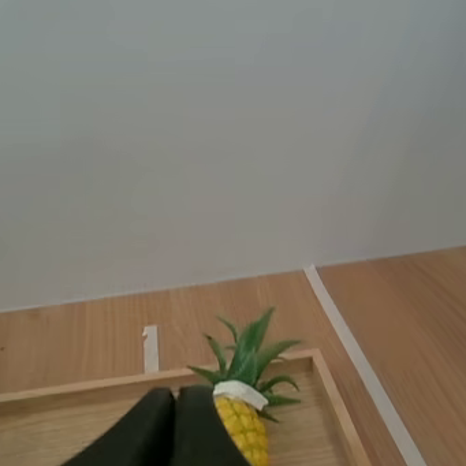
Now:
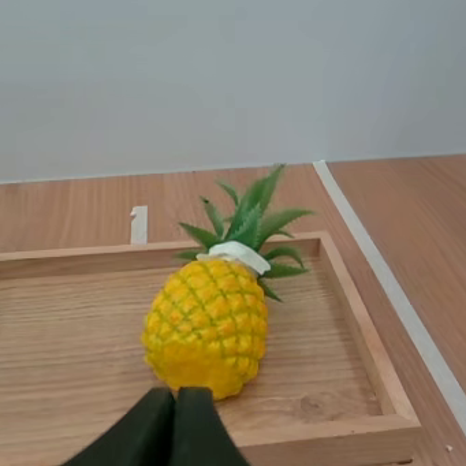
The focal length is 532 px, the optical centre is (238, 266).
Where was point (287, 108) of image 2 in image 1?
[277, 225]
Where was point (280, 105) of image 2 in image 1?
[270, 223]
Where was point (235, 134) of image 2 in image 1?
[232, 251]
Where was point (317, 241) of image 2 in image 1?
[310, 359]
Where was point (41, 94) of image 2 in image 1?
[58, 232]
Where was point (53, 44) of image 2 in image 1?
[68, 191]
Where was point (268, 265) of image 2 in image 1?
[266, 400]
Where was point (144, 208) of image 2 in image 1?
[154, 327]
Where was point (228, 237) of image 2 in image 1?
[230, 374]
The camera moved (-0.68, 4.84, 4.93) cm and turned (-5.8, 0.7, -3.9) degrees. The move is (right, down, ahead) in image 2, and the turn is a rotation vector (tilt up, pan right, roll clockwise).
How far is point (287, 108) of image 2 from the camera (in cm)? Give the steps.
Match in image 1: (277, 225)
Lens distortion: small
Corrected for the turn = (277, 225) rotated by (5.8, -0.7, 3.9) degrees = (276, 173)
Disparity in y = 173 - 108 = 65 px
Pixels from centre = 173 - 266 = -93 px
Depth = (focal length · move down - pixels from centre · move ahead) / disparity = (532 · 4.84 - (-93) · 4.93) / 65 = (2574.88 - (-458.49)) / 65 = 3033.37 / 65 = 46.7 cm
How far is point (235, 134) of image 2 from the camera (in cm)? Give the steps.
Match in image 1: (232, 251)
Lens distortion: small
Corrected for the turn = (232, 251) rotated by (5.8, -0.7, 3.9) degrees = (228, 196)
Disparity in y = 196 - 134 = 62 px
Pixels from centre = 196 - 266 = -70 px
Depth = (focal length · move down - pixels from centre · move ahead) / disparity = (532 · 4.84 - (-70) · 4.93) / 62 = (2574.88 - (-345.1)) / 62 = 2919.98 / 62 = 47.1 cm
